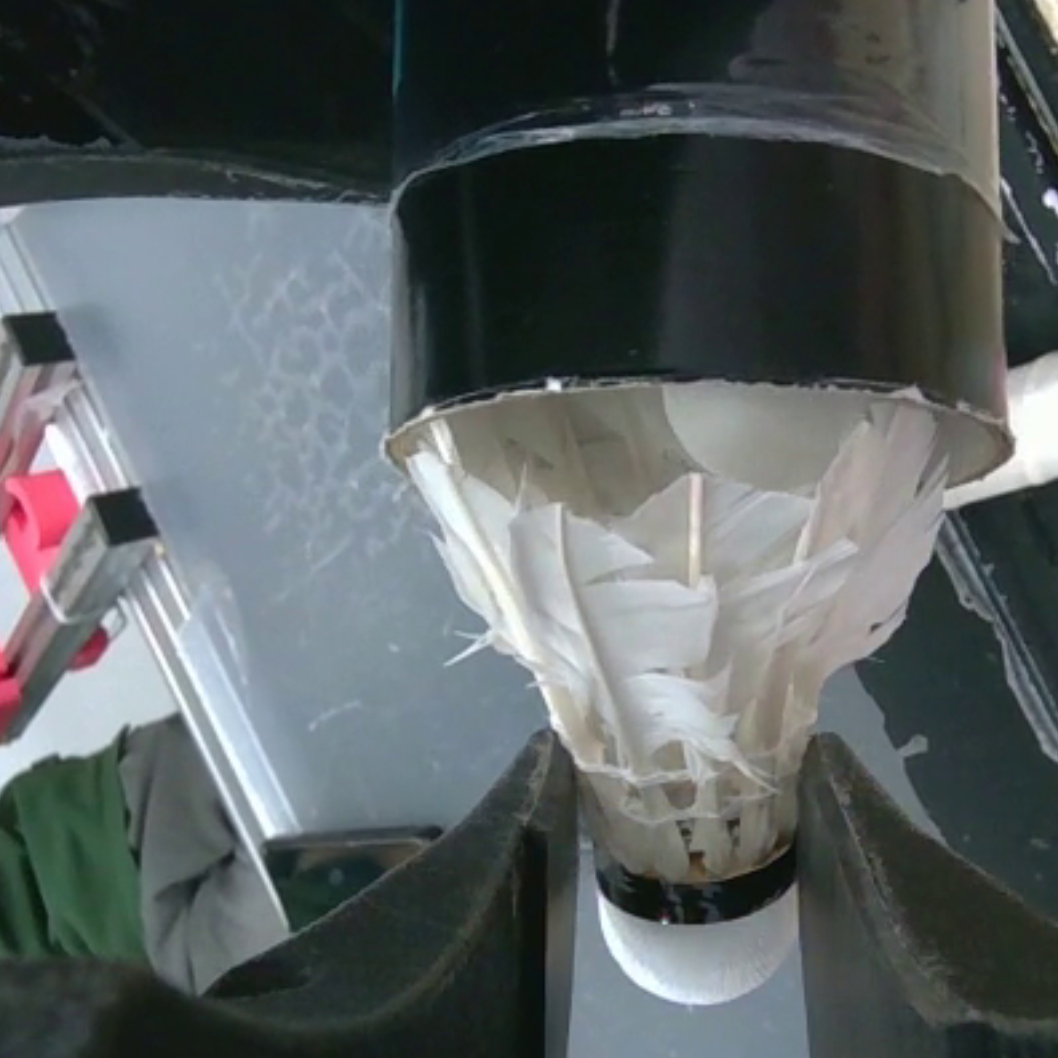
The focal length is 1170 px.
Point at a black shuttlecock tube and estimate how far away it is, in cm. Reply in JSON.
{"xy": [693, 207], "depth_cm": 9.8}
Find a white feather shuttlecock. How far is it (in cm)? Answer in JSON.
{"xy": [685, 527], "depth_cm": 10.6}
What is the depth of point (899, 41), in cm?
10.5
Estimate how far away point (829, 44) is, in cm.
10.1
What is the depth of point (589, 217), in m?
0.099
